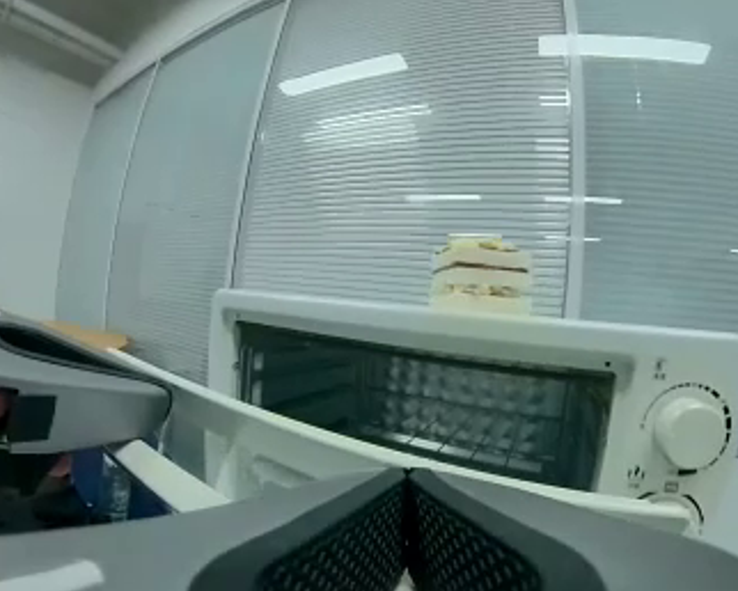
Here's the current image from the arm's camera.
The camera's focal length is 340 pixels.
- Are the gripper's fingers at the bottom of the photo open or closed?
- Closed, with the tips together
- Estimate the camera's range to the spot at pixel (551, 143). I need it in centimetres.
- around 72.5 centimetres
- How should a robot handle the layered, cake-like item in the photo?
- Grip it gently by its sides and keep it upright so the soft layers aren't squashed.
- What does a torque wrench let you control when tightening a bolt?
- It lets you control how much turning force is applied to the bolt.
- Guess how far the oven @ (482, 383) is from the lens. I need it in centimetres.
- around 41.9 centimetres
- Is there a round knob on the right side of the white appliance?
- Yes, there is.
